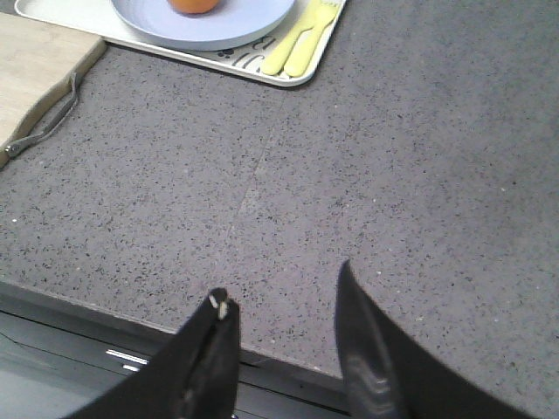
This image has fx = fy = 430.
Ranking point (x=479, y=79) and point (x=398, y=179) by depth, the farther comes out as point (x=479, y=79).
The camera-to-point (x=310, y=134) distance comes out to 0.432 metres.
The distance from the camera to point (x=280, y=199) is 0.385 metres.
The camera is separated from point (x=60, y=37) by 0.481 metres.
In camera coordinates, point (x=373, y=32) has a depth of 0.533 metres.
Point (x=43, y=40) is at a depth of 0.476 metres.
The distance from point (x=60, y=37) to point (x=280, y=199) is 0.317 metres.
